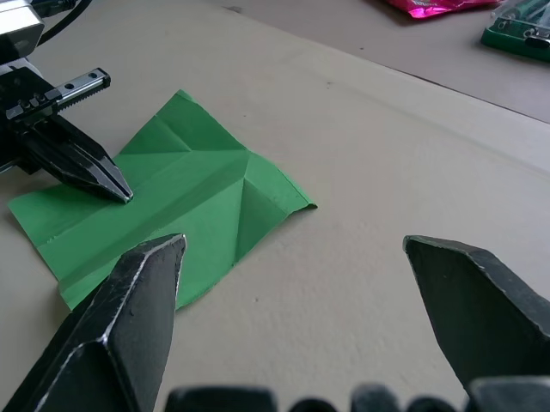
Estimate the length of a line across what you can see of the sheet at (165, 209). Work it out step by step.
Real size ≈ 14.4 cm
Opposite edges: (58, 280), (253, 152)
Apparent size = √((253 - 58)² + (280 - 152)²) = 233 px
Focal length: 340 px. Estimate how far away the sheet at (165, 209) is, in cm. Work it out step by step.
Depth = focal length · real size / apparent size = 340 · 14.4 / 233 = 21.0 cm
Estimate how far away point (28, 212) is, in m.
0.222
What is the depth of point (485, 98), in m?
0.267
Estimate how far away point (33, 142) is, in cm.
20.8
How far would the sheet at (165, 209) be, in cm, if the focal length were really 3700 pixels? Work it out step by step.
Depth = focal length · real size / apparent size = 3700 · 14.4 / 233 = 228.7 cm
